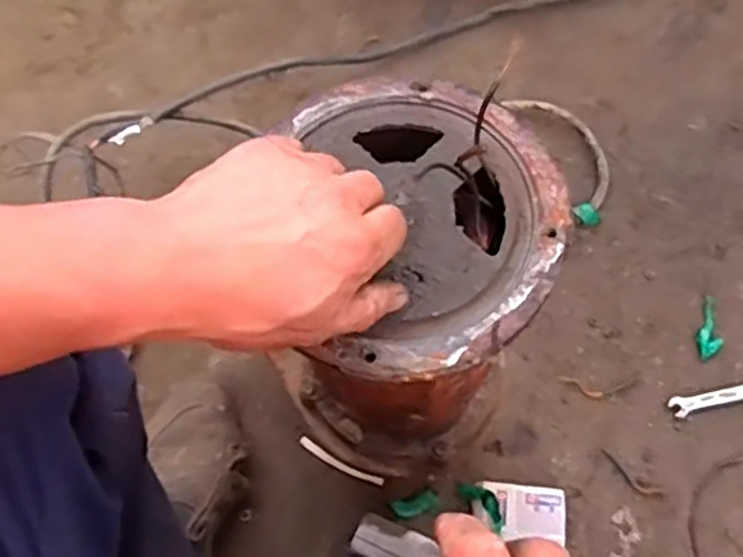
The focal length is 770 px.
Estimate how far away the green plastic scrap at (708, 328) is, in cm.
78.3
